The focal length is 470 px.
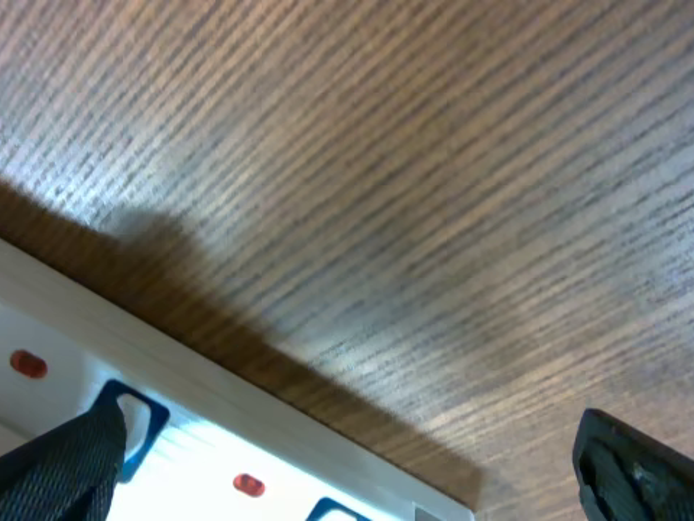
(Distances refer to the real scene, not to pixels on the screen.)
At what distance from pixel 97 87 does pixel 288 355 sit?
0.233 feet

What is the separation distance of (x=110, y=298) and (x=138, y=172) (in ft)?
0.112

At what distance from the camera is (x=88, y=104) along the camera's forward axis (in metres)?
0.095

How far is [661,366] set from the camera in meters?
0.104

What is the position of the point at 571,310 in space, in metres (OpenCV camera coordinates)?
(0.049, 0.011, 0.101)

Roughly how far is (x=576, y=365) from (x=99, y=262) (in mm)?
113

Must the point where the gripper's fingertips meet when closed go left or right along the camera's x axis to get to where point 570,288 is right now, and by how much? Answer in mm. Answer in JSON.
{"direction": "right", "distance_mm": 47}

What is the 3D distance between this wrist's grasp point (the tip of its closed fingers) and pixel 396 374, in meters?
0.023

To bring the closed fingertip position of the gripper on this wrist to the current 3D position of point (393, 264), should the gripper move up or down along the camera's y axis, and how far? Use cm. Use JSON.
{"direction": "up", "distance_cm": 3.4}

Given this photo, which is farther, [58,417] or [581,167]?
[58,417]

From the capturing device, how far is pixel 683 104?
83 millimetres

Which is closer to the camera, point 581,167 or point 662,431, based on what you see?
point 581,167

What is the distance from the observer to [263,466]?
4.39 inches

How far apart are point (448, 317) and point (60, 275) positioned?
0.092 meters

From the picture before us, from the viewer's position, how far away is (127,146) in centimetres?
9.8

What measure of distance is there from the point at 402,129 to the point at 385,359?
5.3cm

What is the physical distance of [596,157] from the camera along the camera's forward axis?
0.088 meters

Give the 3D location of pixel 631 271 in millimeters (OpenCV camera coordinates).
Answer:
(59, 2, 96)

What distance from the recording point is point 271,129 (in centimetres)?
9.3

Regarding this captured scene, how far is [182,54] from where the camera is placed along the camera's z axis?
0.292 feet

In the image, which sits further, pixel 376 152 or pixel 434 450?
pixel 434 450

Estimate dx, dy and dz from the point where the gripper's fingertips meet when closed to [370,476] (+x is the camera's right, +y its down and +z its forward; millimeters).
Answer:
(6, 20, 23)

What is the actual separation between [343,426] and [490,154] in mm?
76

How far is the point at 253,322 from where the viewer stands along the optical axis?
11.2 cm

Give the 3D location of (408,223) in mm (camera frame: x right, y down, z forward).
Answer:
(13, -8, 97)
